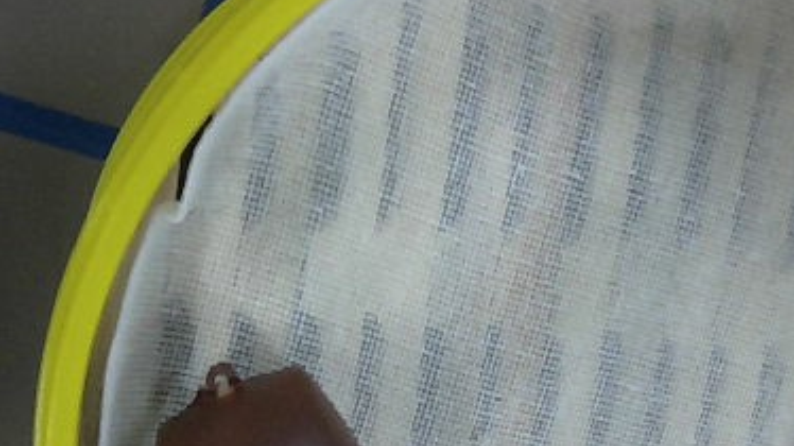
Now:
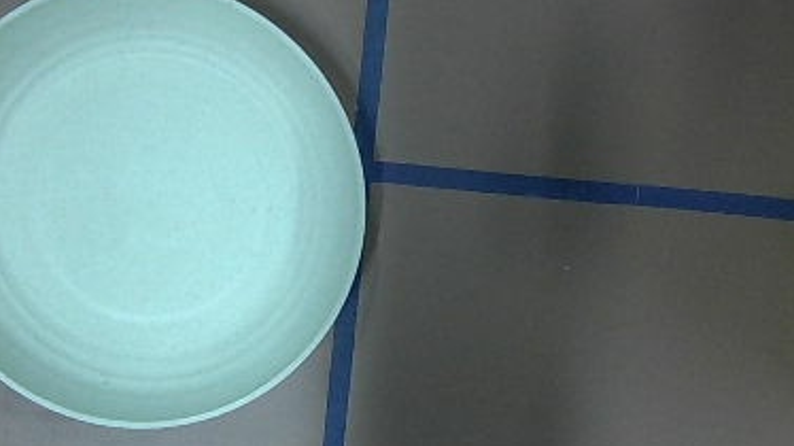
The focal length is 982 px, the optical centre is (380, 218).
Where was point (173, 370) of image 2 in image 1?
out of view
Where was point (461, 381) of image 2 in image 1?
out of view
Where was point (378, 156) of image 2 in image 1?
out of view
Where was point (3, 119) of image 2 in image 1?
out of view
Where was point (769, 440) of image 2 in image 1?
out of view
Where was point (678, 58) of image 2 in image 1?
out of view
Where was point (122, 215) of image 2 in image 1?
out of view
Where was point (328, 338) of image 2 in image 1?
out of view
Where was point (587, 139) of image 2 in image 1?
out of view
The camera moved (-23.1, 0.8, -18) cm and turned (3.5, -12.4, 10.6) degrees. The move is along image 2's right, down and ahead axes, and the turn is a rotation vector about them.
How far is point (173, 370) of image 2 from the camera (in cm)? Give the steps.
Same point in image 1: out of view, so can't triangulate
Estimated depth ≈ 46.1 cm
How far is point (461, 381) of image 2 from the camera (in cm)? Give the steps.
Same point in image 1: out of view, so can't triangulate
Estimated depth ≈ 47.3 cm
